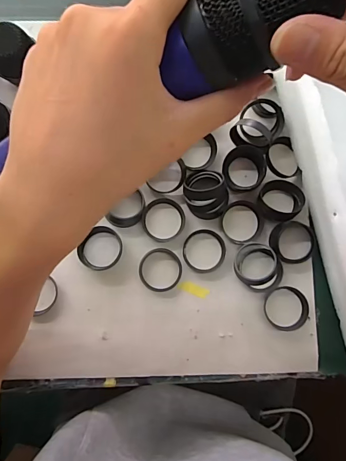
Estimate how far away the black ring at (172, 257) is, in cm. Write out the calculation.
Edges: (160, 247), (160, 292)
Physical size ≈ 4.6 cm
Apparent size = 292 - 247 = 45 px
Focal length ≈ 360 px
Depth = focal length * physical size / apparent size = 360 * 4.6 / 45 = 36.8 cm
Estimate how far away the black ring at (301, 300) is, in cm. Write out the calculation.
Edges: (263, 308), (309, 308)
Physical size ≈ 4.7 cm
Apparent size = 309 - 263 = 46 px
Depth = focal length * physical size / apparent size = 360 * 4.7 / 46 = 36.8 cm
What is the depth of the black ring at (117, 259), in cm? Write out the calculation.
Edges: (116, 232), (87, 267)
Physical size ≈ 4.6 cm
Apparent size = sqrt((116 - 87)^2 + (267 - 232)^2) = 45 px
Depth = focal length * physical size / apparent size = 360 * 4.6 / 45 = 36.8 cm
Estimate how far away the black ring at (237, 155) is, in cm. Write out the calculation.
Edges: (244, 145), (244, 192)
Physical size ≈ 4.9 cm
Apparent size = 192 - 145 = 47 px
Depth = focal length * physical size / apparent size = 360 * 4.9 / 47 = 37.5 cm
